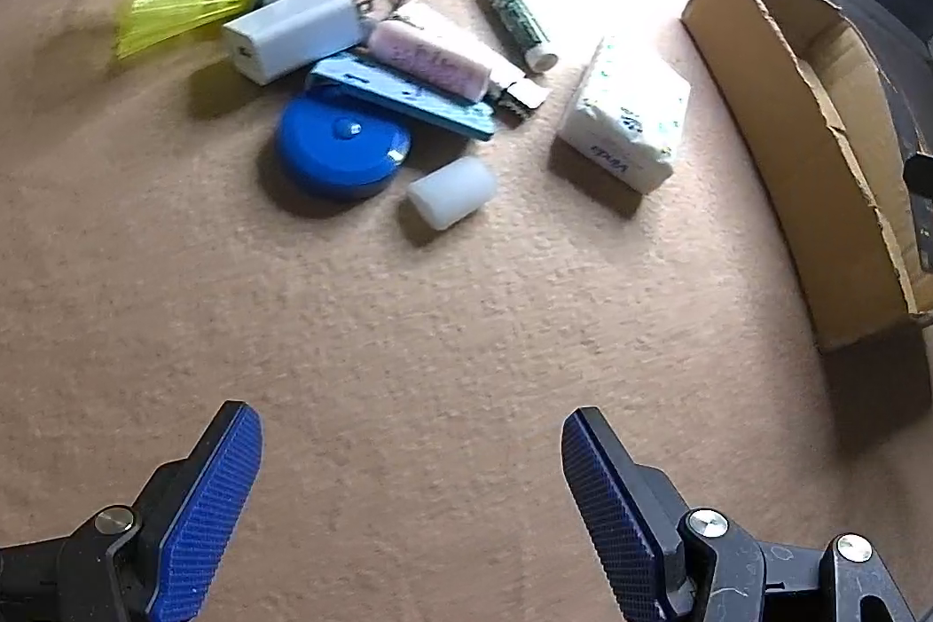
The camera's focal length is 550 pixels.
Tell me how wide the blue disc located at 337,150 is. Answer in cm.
Somewhere near 4.7 centimetres.
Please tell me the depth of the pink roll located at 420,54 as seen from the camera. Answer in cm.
21.9 centimetres, roughly.
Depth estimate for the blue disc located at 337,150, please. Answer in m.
Close to 0.196 metres.
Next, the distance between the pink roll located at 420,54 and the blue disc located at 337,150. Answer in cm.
About 6.1 centimetres apart.
